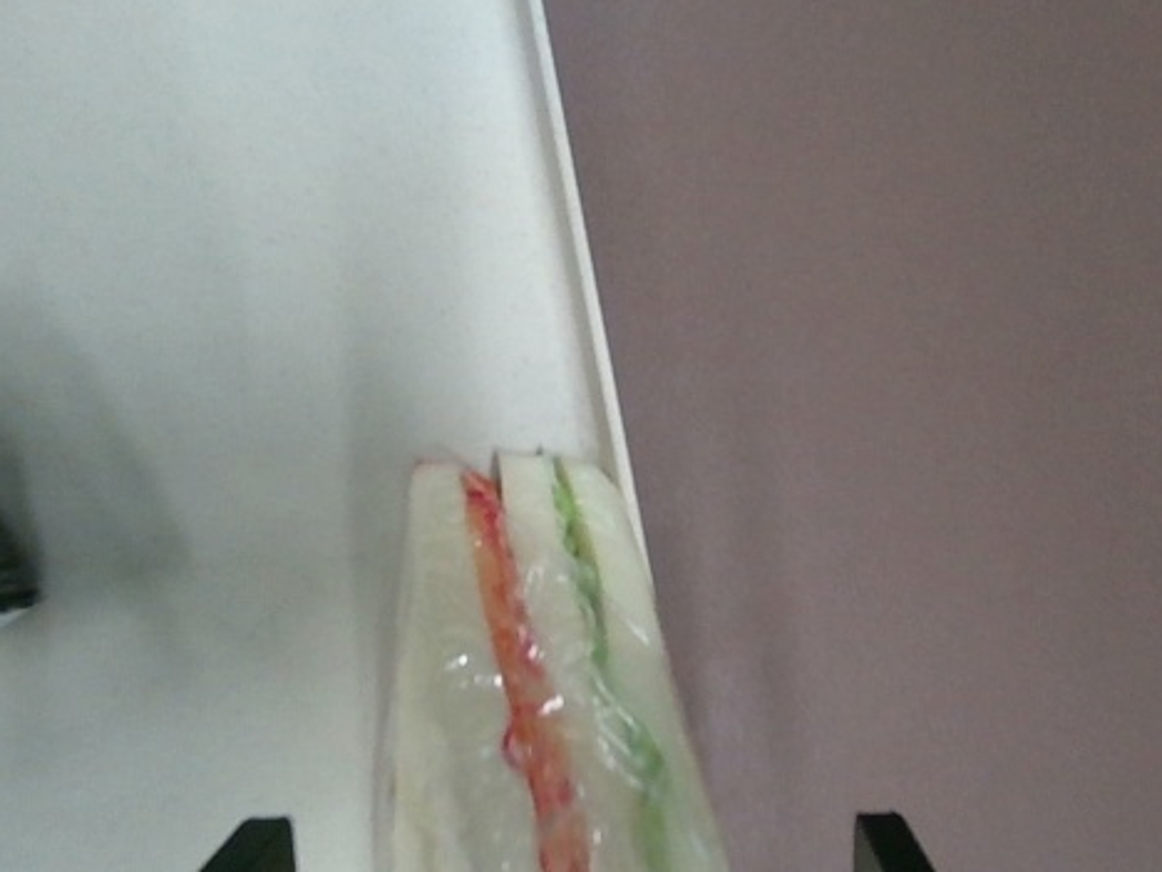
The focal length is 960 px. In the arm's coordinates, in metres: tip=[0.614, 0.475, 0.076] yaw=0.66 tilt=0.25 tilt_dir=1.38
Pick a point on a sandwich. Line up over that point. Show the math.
Sandwich: at (547, 821)
Spot straight below the gripper: (558, 758)
Offset right in the picture ~ -0.003 m
Offset up in the picture ~ -0.012 m
Picture right, in the arm's axes = (cos(yaw), sin(yaw)) = (cos(0.66), sin(0.66)) = (0.790, 0.613)
Picture up, in the arm's axes = (-sin(yaw), cos(yaw)) = (-0.613, 0.790)
Move = offset right * picture right + offset up * picture up = -0.003 * (0.790, 0.613) + (-0.012) * (-0.613, 0.790) = (0.005, -0.011) m
Goal = tip + move = (0.614, 0.475) + (0.005, -0.011) = (0.619, 0.464) m
Distance to move = sqrt(0.005**2 + (-0.011)**2) = 0.012 m
Already lined up (within 0.02 m)? 0.012 < 0.02, so yes
